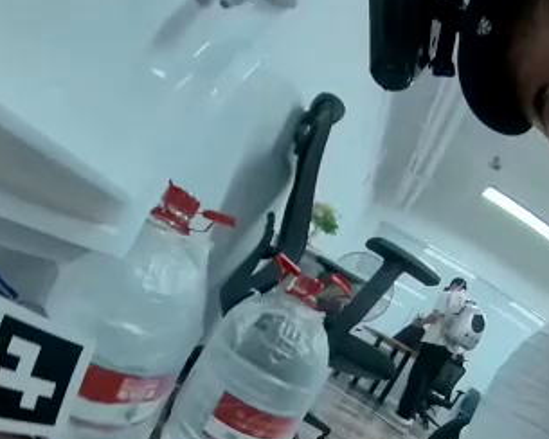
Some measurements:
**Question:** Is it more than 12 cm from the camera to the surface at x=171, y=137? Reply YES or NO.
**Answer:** YES.

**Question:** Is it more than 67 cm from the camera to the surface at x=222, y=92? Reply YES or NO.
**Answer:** NO.

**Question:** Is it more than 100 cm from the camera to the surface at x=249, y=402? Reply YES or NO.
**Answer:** NO.

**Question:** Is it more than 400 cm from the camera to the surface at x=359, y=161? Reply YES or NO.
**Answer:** NO.

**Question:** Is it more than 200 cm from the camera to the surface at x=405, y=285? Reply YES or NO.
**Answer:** YES.

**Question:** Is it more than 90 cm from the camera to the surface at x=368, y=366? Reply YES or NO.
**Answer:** NO.

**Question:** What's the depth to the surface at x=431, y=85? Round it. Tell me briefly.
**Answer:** Maybe 266 cm.

